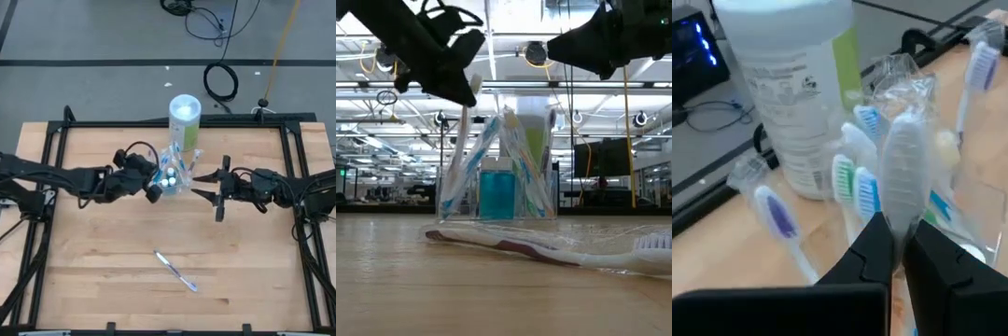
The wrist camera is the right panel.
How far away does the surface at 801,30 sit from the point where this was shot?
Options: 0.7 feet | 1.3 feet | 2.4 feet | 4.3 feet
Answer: 0.7 feet
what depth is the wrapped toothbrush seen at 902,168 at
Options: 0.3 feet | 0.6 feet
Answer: 0.3 feet
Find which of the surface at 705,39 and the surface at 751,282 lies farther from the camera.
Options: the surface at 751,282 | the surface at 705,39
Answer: the surface at 705,39
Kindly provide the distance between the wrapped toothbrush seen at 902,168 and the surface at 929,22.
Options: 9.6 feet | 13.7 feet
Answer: 9.6 feet
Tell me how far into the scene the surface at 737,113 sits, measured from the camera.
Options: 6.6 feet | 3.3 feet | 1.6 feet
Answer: 6.6 feet
